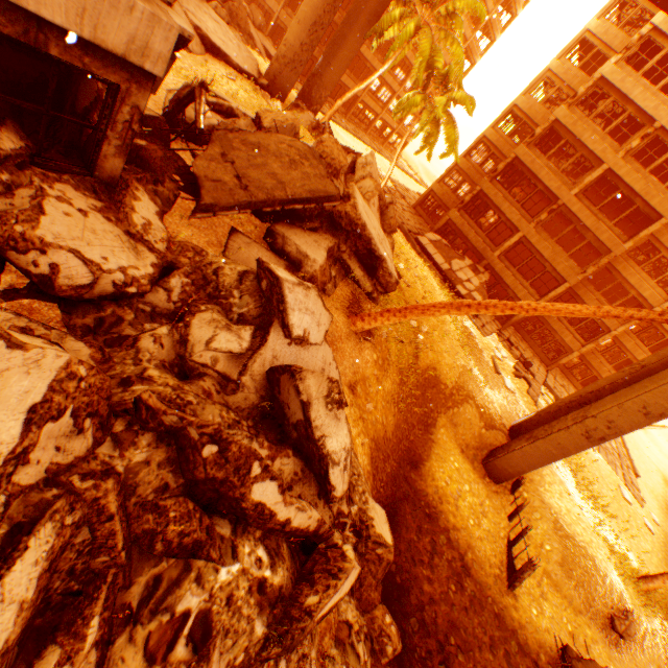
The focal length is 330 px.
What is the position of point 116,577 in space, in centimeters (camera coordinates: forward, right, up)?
(295, -192, -215)

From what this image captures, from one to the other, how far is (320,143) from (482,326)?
17995 millimetres

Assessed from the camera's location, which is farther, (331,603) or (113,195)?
(113,195)

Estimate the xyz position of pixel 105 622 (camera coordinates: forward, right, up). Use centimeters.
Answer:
(277, -189, -240)

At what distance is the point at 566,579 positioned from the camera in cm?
1359

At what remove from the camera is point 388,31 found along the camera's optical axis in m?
21.0

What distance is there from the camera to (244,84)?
54.1ft

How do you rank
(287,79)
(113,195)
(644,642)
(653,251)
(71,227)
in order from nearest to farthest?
(71,227) → (113,195) → (644,642) → (287,79) → (653,251)

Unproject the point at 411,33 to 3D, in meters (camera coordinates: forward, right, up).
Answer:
(18.97, 4.42, 17.04)

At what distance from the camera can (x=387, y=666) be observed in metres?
5.47

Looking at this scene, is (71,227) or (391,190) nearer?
(71,227)

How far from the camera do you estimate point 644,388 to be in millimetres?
12000

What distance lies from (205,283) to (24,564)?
4.48 meters

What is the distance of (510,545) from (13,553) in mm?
15448

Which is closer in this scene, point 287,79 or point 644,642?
point 644,642

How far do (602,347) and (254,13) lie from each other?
182 ft

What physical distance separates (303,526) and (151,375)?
2.69 metres

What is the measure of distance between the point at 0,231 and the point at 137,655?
177 inches

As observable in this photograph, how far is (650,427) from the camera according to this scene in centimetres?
3522

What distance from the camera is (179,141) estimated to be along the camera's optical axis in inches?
359

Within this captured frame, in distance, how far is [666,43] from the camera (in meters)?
19.8

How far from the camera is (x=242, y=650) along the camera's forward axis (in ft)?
10.8

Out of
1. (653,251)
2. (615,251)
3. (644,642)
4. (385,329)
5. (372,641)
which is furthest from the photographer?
(653,251)
